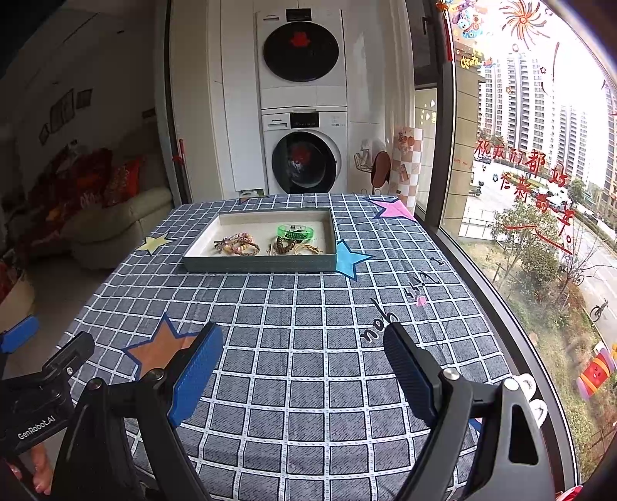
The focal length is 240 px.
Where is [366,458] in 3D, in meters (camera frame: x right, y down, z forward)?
(0.063, 0.189, 0.165)

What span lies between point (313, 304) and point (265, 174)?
5.001 ft

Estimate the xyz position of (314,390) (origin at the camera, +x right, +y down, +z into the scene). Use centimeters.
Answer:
(1.3, 14.1, 23.6)

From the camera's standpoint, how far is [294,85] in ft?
4.115

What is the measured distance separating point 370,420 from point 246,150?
1.729 metres

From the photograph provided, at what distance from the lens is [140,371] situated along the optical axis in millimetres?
243

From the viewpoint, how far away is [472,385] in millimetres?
61

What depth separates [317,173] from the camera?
1.485 meters

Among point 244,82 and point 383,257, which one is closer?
point 383,257

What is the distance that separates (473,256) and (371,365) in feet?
3.809

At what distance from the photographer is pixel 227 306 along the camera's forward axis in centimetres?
34.7

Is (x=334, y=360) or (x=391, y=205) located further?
(x=391, y=205)

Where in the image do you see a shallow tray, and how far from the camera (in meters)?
(262, 264), 0.408 meters

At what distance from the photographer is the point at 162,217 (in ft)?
4.435

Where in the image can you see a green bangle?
[295,232]

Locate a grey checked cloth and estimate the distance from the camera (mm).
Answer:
(308, 308), 339 mm

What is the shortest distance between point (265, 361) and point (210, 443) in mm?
123

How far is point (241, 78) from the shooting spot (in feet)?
4.008

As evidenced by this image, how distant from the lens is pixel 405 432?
18.2 cm
